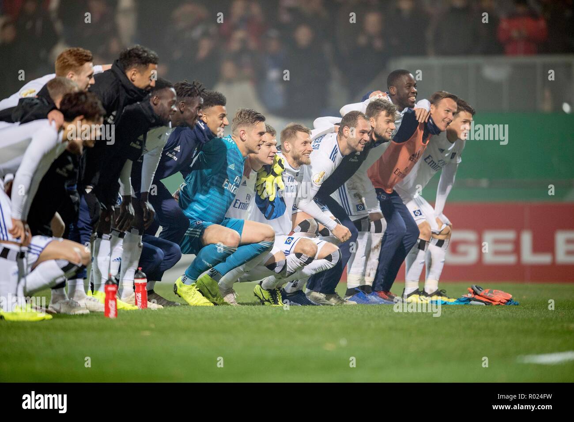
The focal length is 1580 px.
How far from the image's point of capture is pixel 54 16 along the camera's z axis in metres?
28.3

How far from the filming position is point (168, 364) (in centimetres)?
827

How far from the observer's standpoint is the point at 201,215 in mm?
15227

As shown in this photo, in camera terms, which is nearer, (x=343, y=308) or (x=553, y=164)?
(x=343, y=308)

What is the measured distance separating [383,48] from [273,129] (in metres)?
13.3

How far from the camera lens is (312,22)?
30.4 m

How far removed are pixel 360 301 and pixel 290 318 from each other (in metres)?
4.74

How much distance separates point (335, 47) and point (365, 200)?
38.4ft

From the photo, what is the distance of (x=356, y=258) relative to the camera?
17812 mm

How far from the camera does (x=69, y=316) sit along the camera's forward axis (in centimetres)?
1182

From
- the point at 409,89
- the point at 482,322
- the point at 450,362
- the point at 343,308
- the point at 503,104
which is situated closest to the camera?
the point at 450,362

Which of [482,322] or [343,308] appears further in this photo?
[343,308]

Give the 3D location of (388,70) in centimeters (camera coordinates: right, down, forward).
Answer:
(179, -246, 2770)

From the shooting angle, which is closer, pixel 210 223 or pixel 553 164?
pixel 210 223

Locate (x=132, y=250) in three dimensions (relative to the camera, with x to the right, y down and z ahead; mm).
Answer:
(-1387, 358, 14117)

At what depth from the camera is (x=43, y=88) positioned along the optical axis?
39.7ft

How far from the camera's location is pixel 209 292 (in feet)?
48.0

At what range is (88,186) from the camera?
13016mm

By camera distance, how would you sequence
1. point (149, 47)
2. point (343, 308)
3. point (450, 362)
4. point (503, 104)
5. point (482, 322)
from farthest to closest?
1. point (149, 47)
2. point (503, 104)
3. point (343, 308)
4. point (482, 322)
5. point (450, 362)

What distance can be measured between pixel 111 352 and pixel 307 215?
8509 mm

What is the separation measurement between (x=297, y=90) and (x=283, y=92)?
0.30 metres

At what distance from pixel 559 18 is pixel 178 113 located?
15781 mm

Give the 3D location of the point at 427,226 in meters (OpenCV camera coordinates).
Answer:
(1.66, 0.18, 18.62)
